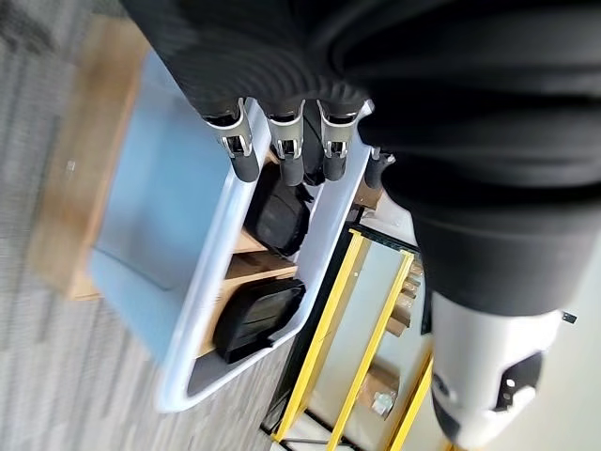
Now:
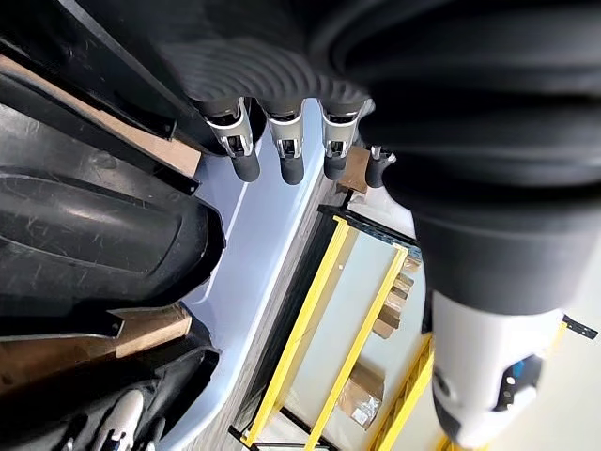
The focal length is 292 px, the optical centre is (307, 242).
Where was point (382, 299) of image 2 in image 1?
[393, 300]
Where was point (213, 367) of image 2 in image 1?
[300, 301]
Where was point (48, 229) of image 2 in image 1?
hidden
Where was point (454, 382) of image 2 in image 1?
on the gripper
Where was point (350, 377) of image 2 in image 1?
[369, 371]
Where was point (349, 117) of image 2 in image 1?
on the gripper
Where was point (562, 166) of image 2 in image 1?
on the gripper
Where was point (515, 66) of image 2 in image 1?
on the gripper
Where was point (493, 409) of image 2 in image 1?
on the gripper
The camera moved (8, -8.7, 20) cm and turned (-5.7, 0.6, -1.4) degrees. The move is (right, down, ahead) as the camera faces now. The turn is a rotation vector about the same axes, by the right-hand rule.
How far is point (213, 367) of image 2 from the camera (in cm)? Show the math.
In image 1: (300, 301)
Lens distortion: small
Without the rotation = (300, 301) rotated by (5.7, -0.6, 1.4) degrees = (296, 271)
Disparity in y = 271 − 367 = -96 px
Pixels from centre = 271 − 242 = 29 px
Depth = (focal length × move down − pixels from centre × move ahead) ÷ disparity = (292 × (-8.7) − 29 × 20) ÷ (-96) = (-2540.4 − 580) ÷ (-96) = -3120.4 ÷ (-96) = 32.5 cm
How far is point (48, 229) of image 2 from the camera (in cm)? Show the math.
In image 1: hidden, so can't triangulate
Estimated depth ≈ 20.0 cm
